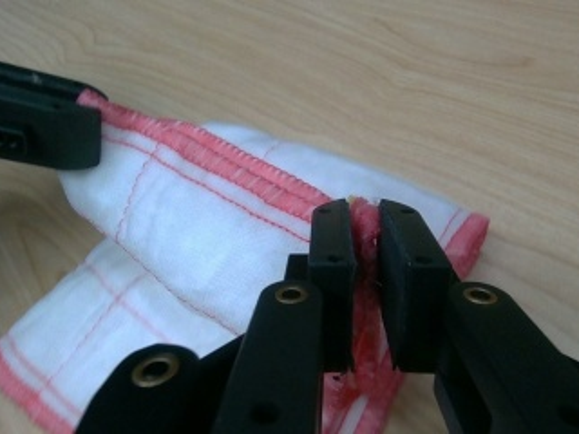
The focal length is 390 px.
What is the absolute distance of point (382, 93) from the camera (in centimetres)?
20.4

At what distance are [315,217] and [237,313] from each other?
0.03 meters

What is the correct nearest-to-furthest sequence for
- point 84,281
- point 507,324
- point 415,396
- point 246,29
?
1. point 507,324
2. point 415,396
3. point 84,281
4. point 246,29

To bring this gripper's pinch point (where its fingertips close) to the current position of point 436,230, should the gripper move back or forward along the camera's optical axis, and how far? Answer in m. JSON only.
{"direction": "forward", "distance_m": 0.022}

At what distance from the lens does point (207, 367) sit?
0.06 metres

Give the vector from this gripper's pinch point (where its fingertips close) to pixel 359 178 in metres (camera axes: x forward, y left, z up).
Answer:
(0.044, -0.009, 0.022)

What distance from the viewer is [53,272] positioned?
0.20 metres

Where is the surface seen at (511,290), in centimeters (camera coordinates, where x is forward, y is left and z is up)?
(13.3, -7.9, -2.6)

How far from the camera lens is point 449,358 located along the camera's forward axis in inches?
2.72

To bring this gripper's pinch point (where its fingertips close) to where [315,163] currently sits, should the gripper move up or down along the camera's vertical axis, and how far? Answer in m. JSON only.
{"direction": "up", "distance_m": 0.029}

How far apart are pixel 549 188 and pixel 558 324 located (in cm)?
5.6

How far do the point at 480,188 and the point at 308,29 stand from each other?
0.530ft

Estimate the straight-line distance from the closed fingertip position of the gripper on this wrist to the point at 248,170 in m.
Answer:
0.04

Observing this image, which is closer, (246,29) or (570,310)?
(570,310)

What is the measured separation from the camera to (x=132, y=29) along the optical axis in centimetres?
31.7

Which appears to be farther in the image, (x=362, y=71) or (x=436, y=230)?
(x=362, y=71)

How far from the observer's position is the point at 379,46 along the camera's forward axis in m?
0.23

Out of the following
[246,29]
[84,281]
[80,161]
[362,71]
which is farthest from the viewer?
[246,29]

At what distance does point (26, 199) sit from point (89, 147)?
0.12 m

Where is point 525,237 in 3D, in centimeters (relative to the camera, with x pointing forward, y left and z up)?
(14.1, -8.9, -0.8)

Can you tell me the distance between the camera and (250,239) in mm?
106

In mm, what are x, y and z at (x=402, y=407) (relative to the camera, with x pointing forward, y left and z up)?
(123, -36, -61)

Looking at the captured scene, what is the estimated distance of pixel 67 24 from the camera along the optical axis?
0.35 metres

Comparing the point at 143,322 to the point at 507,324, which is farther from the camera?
the point at 143,322

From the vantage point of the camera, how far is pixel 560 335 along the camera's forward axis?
120 mm

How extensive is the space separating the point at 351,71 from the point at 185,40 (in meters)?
0.14
